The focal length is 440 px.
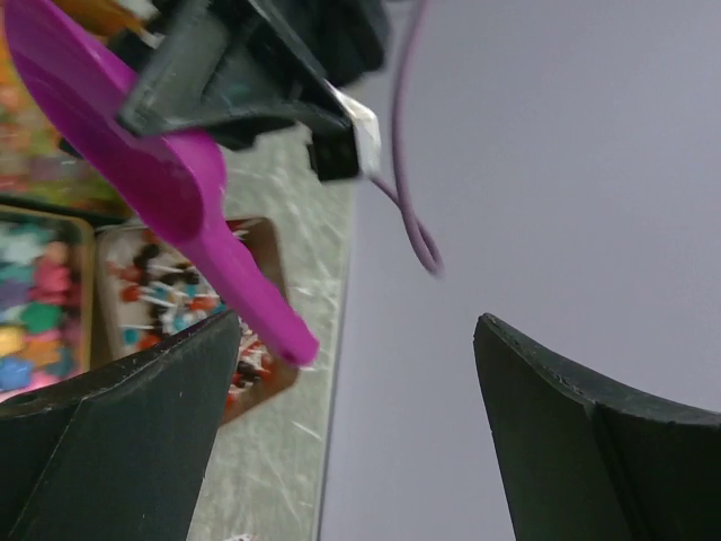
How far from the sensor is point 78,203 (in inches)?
13.55

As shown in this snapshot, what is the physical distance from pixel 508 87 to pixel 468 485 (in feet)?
1.645

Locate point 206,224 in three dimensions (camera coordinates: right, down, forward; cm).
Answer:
(-8.2, -2.2, 22.3)

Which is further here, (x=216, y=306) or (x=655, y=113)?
(x=655, y=113)

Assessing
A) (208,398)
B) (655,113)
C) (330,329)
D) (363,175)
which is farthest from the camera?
(330,329)

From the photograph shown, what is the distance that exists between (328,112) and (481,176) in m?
0.369

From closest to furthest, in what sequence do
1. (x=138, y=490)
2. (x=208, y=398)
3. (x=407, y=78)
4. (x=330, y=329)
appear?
(x=138, y=490)
(x=208, y=398)
(x=330, y=329)
(x=407, y=78)

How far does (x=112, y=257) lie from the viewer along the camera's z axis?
371 mm

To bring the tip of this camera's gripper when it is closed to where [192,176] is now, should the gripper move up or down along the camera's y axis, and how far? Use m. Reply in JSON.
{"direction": "up", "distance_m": 0.062}

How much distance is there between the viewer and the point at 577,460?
0.075 metres

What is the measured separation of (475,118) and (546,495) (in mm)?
590

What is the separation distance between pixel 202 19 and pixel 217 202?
83mm

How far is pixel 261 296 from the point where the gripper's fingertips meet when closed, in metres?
0.121

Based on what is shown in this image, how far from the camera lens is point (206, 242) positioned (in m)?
0.228

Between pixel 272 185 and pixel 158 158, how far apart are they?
0.341m

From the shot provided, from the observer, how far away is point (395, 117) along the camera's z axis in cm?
68.6

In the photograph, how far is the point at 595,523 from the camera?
0.072 meters

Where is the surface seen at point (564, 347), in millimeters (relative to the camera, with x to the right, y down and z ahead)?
(209, 84, 471)

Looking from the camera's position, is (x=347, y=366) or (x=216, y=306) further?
(x=347, y=366)

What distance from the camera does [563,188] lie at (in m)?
0.516

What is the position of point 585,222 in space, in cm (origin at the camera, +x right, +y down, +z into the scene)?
(24.1, -5.1, 49.3)

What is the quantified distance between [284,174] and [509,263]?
30.1 centimetres

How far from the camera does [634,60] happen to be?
1.666 feet

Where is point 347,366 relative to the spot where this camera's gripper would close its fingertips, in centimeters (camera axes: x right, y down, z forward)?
(-2.5, 12.1, 48.0)

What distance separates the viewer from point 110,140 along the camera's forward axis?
0.681ft

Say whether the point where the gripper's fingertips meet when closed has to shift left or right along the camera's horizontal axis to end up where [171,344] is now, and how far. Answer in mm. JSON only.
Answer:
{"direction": "left", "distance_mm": 45}

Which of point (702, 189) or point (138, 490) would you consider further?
point (702, 189)
